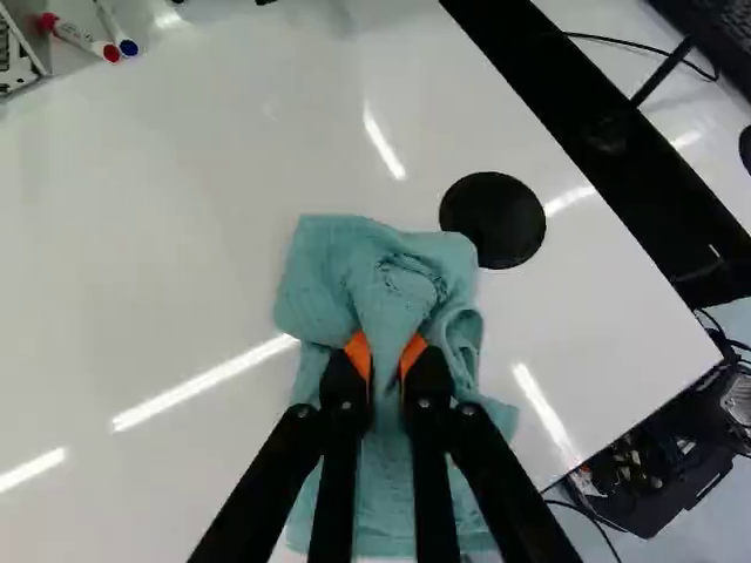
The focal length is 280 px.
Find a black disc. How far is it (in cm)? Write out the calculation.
Pixel: (494, 219)
Endpoints: (458, 181), (532, 254)
Apparent size = √((532 - 458)² + (254 - 181)²) = 104 px
Physical size ≈ 8.9 cm
Depth = focal length · physical size / apparent size = 280 · 8.9 / 104 = 24.0 cm
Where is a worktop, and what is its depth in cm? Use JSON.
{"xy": [175, 233], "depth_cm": 23.0}
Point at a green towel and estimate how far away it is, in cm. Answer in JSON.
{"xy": [316, 271], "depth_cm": 19.9}
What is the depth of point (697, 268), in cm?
27.4
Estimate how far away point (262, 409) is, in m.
0.198
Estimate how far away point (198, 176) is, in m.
0.243
